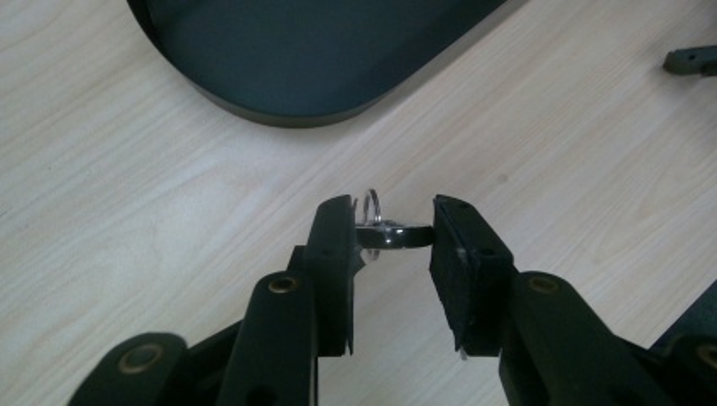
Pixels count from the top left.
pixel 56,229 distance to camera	180 mm
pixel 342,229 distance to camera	89 mm
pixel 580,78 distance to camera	231 mm
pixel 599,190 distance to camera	234 mm
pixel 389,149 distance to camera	209 mm
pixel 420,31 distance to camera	211 mm
